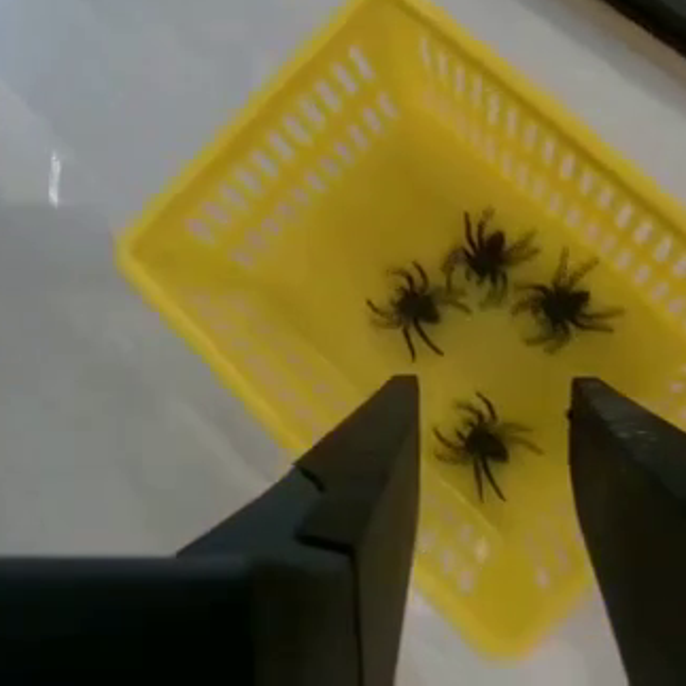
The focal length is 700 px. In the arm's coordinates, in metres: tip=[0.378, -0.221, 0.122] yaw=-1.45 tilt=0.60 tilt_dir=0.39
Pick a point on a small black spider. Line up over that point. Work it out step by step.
Small black spider: pixel (487, 434)
Where the gripper would land: (541, 440)
Error right in the image ≈ -0.017 m
Error up in the image ≈ 0.002 m
Image right, in the arm's axes = (cos(yaw), sin(yaw)) = (cos(-1.45), sin(-1.45)) = (0.121, -0.993)
Image up, in the arm's axes = (-sin(yaw), cos(yaw)) = (0.993, 0.121)
Move = error right · image right + error up · image up = -0.017 · (0.121, -0.993) + 0.002 · (0.993, 0.121) = (0.000, 0.017) m
Goal = tip + move = (0.378, -0.221) + (0.000, 0.017) = (0.378, -0.204) m
Distance to move = √(0.000² + 0.017²) = 0.017 m
Lined up before moving (within 0.02 m)? 0.017 < 0.02, so yes
